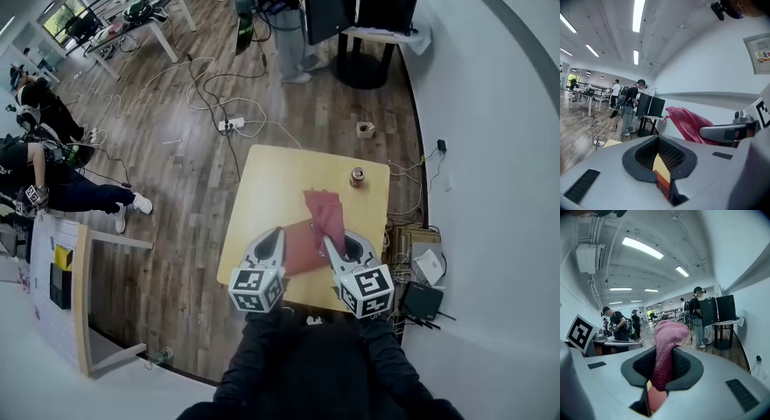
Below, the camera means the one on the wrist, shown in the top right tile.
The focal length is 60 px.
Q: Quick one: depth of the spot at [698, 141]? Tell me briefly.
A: Looking through the camera, the spot at [698, 141] is about 12.5 centimeters away.
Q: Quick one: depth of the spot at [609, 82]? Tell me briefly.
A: Looking through the camera, the spot at [609, 82] is about 360.0 centimeters away.
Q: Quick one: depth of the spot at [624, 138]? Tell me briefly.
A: Looking through the camera, the spot at [624, 138] is about 128.1 centimeters away.
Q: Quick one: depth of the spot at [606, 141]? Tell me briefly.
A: Looking through the camera, the spot at [606, 141] is about 89.4 centimeters away.
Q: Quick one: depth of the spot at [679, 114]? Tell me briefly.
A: Looking through the camera, the spot at [679, 114] is about 16.6 centimeters away.
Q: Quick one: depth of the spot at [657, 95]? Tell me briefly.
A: Looking through the camera, the spot at [657, 95] is about 299.2 centimeters away.
